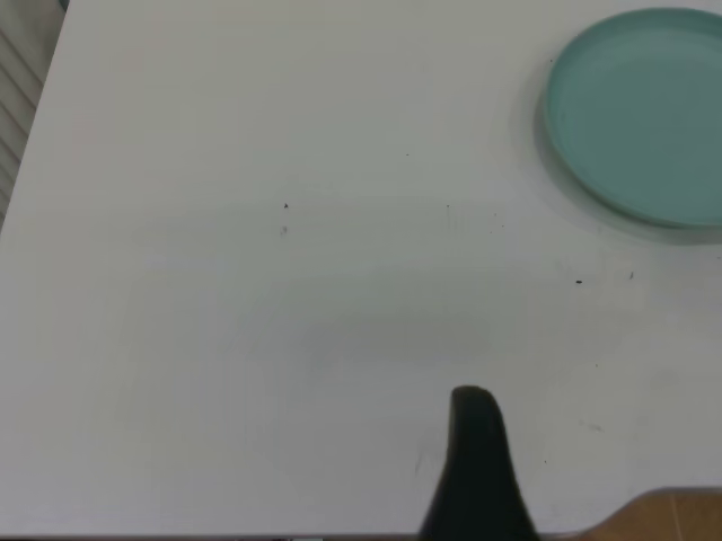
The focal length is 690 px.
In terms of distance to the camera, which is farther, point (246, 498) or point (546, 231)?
point (546, 231)

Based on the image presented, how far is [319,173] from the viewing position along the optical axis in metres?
0.523

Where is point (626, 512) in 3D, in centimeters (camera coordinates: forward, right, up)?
(40.4, 14.9, -13.6)

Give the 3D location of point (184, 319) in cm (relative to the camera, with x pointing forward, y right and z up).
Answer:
(47.6, -12.7, -2.8)

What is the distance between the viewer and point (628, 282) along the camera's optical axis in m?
0.467

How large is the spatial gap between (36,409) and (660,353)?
0.403 meters

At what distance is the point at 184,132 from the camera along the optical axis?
54.9 cm

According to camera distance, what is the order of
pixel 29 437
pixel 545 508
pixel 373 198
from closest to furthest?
pixel 545 508 < pixel 29 437 < pixel 373 198

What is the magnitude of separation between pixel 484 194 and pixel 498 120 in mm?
69

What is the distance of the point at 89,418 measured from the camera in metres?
0.449

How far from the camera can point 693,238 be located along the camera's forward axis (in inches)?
18.81

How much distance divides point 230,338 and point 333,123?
0.191 metres

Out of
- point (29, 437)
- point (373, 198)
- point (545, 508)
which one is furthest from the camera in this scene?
point (373, 198)

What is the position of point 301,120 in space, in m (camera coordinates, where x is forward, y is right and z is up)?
(0.547, -0.053, 0.126)

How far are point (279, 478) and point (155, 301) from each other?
0.506 feet

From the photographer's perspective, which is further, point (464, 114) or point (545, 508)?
point (464, 114)

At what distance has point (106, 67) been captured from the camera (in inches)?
23.04

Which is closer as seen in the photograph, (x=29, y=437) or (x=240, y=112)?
(x=29, y=437)

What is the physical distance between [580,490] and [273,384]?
0.199 metres

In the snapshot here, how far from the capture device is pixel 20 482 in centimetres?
43.3

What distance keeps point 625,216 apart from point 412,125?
0.564 ft

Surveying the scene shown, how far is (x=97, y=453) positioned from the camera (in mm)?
438

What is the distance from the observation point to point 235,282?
1.597 ft
